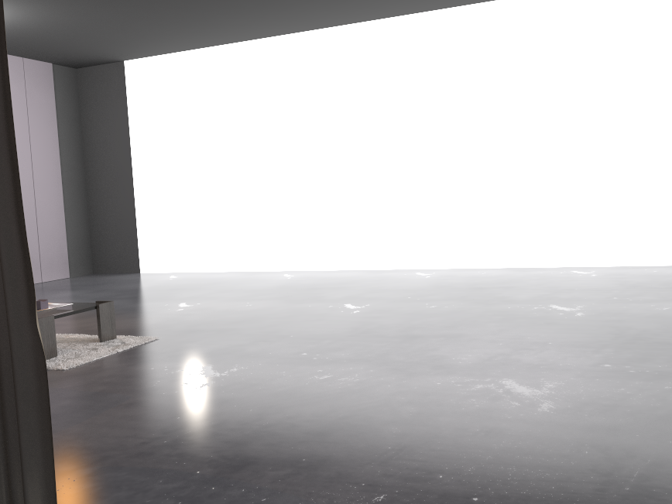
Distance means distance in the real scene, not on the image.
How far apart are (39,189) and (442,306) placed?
6301mm

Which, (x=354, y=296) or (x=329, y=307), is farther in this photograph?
(x=354, y=296)

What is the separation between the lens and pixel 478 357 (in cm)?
378

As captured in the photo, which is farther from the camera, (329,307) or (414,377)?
(329,307)

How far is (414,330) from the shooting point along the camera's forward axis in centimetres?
460

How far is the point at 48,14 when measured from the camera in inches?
281

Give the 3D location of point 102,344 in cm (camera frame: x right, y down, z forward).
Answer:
(-160, 63, 473)

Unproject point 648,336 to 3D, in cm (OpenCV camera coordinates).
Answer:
(184, 50, 402)

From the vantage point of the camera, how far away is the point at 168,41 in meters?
8.61

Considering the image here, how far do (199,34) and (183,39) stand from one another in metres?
0.33

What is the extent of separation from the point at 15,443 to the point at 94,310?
5.14 metres

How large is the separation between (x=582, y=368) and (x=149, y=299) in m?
4.74

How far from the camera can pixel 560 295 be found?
18.6 feet

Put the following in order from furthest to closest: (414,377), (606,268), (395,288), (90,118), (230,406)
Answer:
1. (90,118)
2. (606,268)
3. (395,288)
4. (414,377)
5. (230,406)

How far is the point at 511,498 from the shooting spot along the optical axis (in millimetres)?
2061

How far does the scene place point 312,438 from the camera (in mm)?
2676

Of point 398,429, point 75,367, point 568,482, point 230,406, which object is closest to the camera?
point 568,482

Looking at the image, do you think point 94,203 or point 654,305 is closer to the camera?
point 654,305

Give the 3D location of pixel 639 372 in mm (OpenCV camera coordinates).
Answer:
(1458, 579, 3286)

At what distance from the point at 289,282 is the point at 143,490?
17.8ft

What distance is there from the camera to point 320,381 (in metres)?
3.50

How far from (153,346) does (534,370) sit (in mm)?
2511

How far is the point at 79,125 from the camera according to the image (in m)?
9.99
